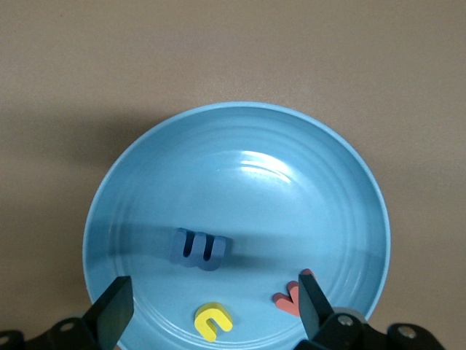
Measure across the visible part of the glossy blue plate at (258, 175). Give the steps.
Actual size ≈ 19.1 cm
Opposite edges: (86, 226), (388, 226)
Apparent size = 388 - 86 = 302 px
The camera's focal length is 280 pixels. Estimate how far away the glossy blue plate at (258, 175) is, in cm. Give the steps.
Depth = focal length * actual size / apparent size = 280 * 19.1 / 302 = 17.7 cm
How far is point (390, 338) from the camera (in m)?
0.095
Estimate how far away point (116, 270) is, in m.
0.190
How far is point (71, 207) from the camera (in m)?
0.192
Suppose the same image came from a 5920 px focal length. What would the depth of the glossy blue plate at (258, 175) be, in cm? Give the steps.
Depth = focal length * actual size / apparent size = 5920 * 19.1 / 302 = 374.4 cm
